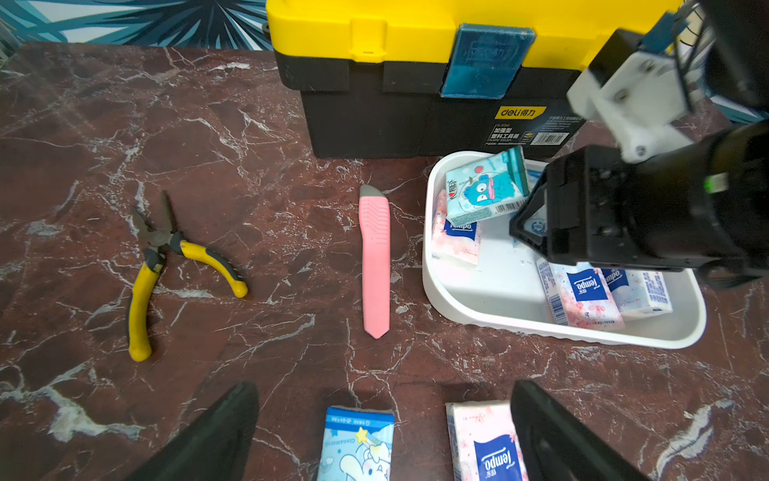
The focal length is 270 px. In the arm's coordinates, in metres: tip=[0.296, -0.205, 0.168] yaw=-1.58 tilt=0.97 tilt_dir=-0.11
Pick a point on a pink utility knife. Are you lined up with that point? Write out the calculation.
Pink utility knife: pixel (374, 261)
Where the gripper would land, going straight down: (357, 394)
Error right in the picture ~ 0.012 m
Error up in the picture ~ 0.112 m
Picture right, in the arm's axes = (cos(yaw), sin(yaw)) = (cos(-1.58), sin(-1.58)) = (-0.009, -1.000)
Picture up, in the arm's axes = (-sin(yaw), cos(yaw)) = (1.000, -0.009)
Move = error right * picture right + error up * picture up = 0.012 * (-0.009, -1.000) + 0.112 * (1.000, -0.009) = (0.112, -0.013) m
Target = tip + move = (0.296, -0.205) + (0.112, -0.013) = (0.408, -0.218) m
Distance to move = sqrt(0.112**2 + (-0.013)**2) = 0.113 m
Lined up (within 0.02 m)? 0.113 >= 0.02, so no
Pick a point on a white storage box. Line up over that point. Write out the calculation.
White storage box: pixel (541, 330)
Where the gripper would land, going straight down: (357, 394)
Error right in the picture ~ 0.135 m
Error up in the picture ~ 0.040 m
Picture right, in the arm's axes = (cos(yaw), sin(yaw)) = (cos(-1.58), sin(-1.58)) = (-0.009, -1.000)
Picture up, in the arm's axes = (-sin(yaw), cos(yaw)) = (1.000, -0.009)
Move = error right * picture right + error up * picture up = 0.135 * (-0.009, -1.000) + 0.040 * (1.000, -0.009) = (0.039, -0.135) m
Target = tip + move = (0.296, -0.205) + (0.039, -0.135) = (0.335, -0.340) m
Distance to move = sqrt(0.039**2 + (-0.135)**2) = 0.141 m
Lined up already (within 0.02 m)? 0.141 >= 0.02, so no
